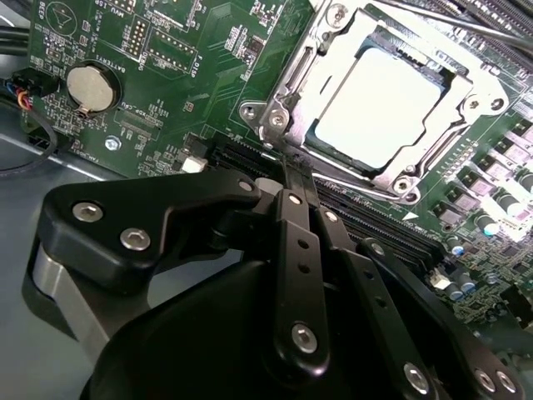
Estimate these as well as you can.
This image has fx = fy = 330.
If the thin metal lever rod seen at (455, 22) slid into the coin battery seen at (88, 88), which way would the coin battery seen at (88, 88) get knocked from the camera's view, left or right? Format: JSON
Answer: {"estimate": "left"}
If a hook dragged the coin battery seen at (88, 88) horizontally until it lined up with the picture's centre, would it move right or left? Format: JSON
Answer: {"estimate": "right"}
